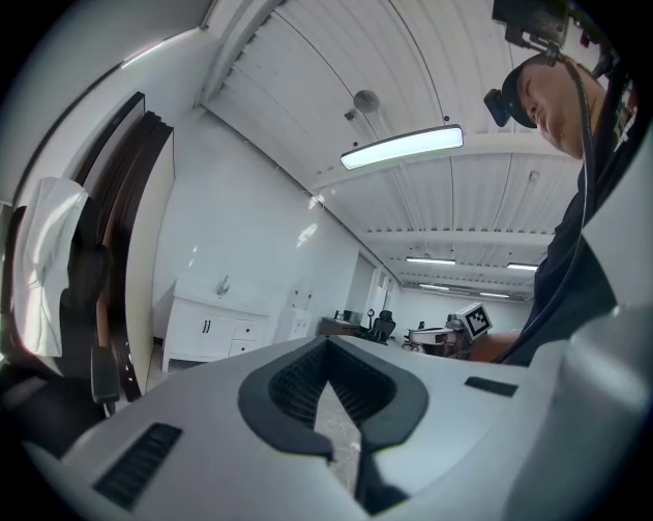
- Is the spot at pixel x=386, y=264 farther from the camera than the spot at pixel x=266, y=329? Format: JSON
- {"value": true}
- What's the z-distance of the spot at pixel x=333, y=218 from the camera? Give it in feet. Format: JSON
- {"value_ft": 10.8}
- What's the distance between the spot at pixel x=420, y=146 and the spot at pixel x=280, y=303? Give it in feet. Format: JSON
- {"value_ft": 8.8}
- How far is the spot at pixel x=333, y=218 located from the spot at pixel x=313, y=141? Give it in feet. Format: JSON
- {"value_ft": 5.6}
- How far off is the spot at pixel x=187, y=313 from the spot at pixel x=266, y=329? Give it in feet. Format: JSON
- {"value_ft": 4.3}
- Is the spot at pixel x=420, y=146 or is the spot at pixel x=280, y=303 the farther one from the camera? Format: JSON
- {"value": "spot at pixel x=280, y=303"}
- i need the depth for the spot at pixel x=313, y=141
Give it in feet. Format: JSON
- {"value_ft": 5.8}
